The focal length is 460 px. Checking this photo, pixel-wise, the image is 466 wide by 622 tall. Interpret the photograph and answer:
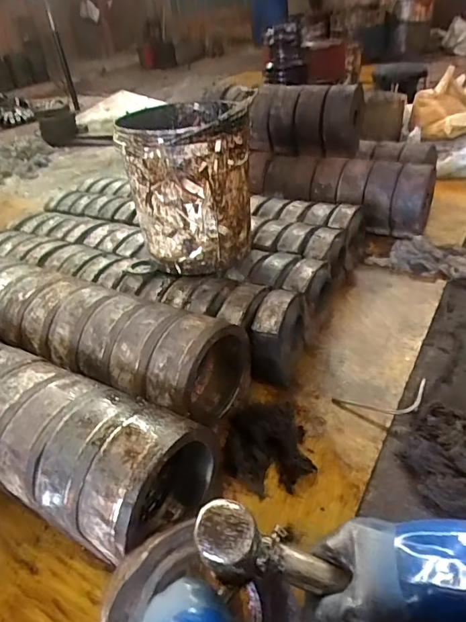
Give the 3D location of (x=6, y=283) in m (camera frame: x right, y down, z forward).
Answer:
(-0.536, -0.066, 1.098)

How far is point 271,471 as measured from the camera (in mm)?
873

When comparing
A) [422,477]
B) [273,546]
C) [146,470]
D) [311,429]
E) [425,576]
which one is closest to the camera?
[425,576]

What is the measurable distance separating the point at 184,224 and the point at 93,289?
251 mm

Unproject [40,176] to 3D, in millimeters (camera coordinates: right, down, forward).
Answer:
(-1022, -715, 2464)

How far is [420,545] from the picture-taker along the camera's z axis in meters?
0.342

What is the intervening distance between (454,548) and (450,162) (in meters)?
2.150

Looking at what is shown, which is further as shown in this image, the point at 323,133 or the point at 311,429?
the point at 323,133

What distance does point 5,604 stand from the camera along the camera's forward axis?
2.416ft

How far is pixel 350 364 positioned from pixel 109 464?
63.5 cm

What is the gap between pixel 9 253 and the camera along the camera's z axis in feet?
4.378

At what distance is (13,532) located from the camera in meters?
0.828

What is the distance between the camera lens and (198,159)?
969 mm

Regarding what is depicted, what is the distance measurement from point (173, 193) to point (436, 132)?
1.705 m

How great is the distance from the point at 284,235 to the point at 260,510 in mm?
765

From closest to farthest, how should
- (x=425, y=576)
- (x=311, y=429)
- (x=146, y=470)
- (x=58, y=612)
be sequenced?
1. (x=425, y=576)
2. (x=146, y=470)
3. (x=58, y=612)
4. (x=311, y=429)

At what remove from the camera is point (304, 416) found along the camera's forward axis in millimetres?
990

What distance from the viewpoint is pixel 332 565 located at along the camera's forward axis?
37.4cm

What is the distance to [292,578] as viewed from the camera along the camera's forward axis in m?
0.369

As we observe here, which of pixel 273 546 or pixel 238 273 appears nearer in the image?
pixel 273 546

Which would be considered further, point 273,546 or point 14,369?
point 14,369

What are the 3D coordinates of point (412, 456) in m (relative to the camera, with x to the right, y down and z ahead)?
(0.334, 0.270, 0.862)

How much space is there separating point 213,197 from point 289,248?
12.98 inches
